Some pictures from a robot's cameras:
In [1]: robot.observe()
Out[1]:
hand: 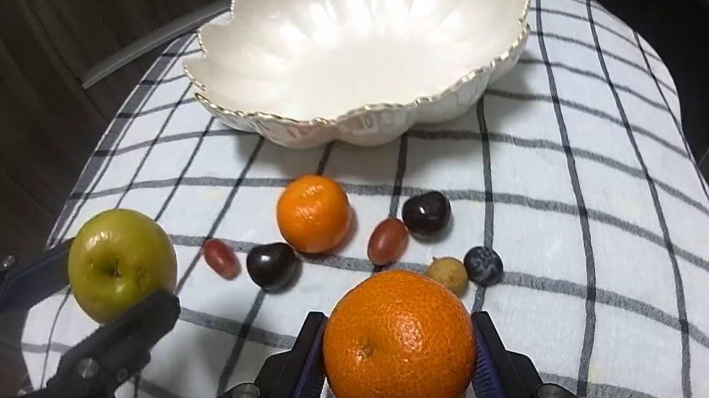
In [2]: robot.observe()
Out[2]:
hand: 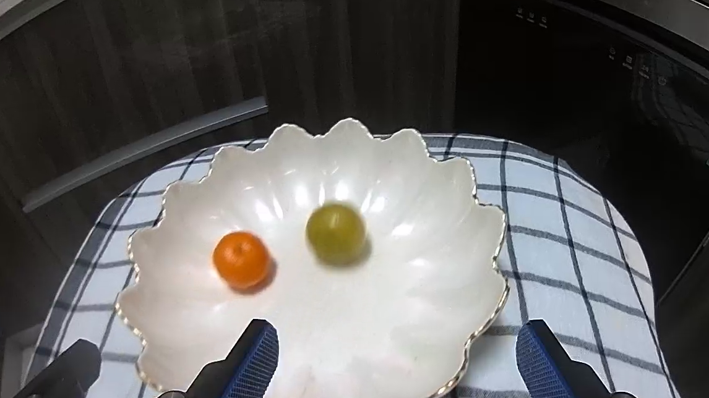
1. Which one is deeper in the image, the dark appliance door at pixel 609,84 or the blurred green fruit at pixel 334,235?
The dark appliance door
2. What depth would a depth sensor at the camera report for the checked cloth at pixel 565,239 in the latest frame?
~32.2 centimetres
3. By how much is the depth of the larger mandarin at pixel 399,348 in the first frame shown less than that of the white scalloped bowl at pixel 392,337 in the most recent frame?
17.0 centimetres
